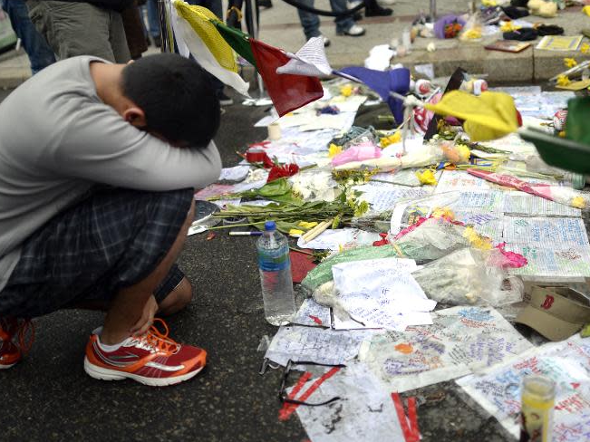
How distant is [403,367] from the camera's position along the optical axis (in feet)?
6.94

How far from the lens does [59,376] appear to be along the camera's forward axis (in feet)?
7.58

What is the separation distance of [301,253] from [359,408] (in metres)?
1.06

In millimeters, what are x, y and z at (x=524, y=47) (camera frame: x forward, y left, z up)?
(5287, -1839, 1393)

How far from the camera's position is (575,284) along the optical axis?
2.41 m

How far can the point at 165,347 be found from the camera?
224 centimetres

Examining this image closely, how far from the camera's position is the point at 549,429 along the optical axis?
1654mm

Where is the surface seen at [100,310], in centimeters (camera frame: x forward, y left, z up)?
(230, 69, -32)

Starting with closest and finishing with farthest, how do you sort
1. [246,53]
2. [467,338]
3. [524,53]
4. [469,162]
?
[467,338] → [246,53] → [469,162] → [524,53]

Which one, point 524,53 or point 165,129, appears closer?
point 165,129

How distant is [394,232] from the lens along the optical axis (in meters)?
2.95

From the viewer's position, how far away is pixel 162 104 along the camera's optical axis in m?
1.89

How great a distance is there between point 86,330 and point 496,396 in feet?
5.08

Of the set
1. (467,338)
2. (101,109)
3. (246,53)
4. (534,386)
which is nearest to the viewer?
(534,386)

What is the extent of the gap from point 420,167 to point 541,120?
1.01 metres

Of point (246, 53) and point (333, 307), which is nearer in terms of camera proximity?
point (333, 307)

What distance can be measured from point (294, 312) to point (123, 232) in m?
0.77

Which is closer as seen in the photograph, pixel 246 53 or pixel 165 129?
pixel 165 129

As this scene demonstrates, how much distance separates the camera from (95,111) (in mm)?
1845

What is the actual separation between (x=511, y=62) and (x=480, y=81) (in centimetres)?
109

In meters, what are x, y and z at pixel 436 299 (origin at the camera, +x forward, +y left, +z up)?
(2.43, -0.52, -0.29)

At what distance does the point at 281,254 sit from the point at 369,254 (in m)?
0.50

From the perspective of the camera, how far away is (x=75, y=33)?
11.4 ft
